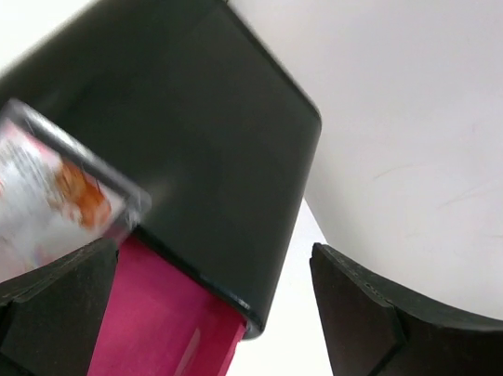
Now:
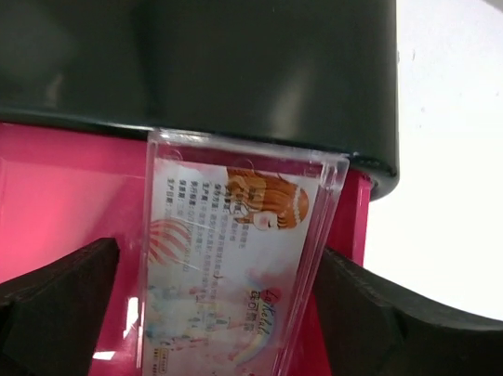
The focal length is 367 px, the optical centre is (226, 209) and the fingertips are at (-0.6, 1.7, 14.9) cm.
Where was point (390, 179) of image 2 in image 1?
[256, 331]
